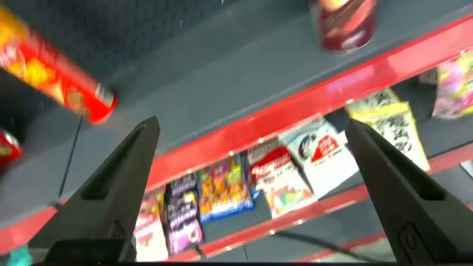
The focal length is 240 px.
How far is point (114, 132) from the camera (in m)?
0.415
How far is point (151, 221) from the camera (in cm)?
77.0
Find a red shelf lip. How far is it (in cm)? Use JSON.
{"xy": [417, 55], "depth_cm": 27.2}
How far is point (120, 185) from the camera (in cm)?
8.4
